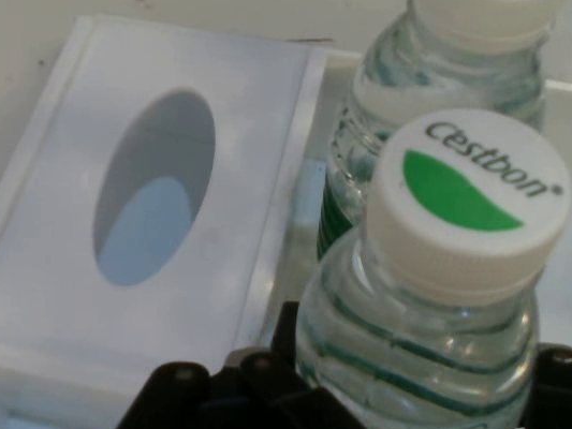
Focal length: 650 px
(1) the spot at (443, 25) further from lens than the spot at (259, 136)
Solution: No.
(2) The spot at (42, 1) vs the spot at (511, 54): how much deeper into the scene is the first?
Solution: Roughly 0.247 meters.
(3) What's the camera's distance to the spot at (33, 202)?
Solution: Roughly 0.232 meters.
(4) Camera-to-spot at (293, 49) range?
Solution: Roughly 0.271 meters.
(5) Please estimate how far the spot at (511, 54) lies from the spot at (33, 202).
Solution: Roughly 0.167 meters.
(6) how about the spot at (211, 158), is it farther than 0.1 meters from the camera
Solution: Yes.
